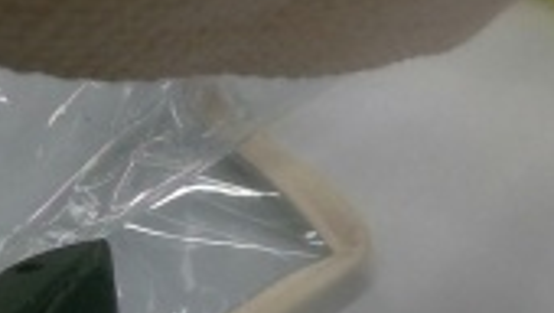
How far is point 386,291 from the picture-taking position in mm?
173

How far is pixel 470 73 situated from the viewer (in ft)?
0.808

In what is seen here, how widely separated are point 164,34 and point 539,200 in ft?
0.564

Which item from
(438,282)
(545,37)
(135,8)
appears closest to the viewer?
(135,8)

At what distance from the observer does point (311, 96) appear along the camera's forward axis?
0.739ft

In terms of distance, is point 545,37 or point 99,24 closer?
point 99,24

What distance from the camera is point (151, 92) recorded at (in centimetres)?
21.2

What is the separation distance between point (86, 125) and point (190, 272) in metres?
0.056

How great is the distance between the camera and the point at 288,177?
0.192m

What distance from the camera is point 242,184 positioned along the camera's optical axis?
18.7 centimetres

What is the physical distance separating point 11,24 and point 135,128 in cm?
14.9

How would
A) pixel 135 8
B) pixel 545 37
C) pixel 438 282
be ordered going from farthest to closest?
1. pixel 545 37
2. pixel 438 282
3. pixel 135 8

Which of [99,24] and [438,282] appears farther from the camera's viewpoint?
[438,282]

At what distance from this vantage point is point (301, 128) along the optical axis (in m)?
0.214

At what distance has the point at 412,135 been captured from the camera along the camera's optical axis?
0.218 metres

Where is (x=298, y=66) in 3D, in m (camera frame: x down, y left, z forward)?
(-0.009, -0.003, 0.077)

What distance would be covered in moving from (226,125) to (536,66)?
0.125m

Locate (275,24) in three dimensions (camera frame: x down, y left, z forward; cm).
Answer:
(-1.1, 0.0, 6.4)

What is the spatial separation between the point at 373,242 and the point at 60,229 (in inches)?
3.02

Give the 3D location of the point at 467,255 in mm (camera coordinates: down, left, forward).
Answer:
(27, -52, 185)

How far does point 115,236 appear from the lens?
0.175 metres

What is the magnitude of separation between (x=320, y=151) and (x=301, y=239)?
0.127 feet
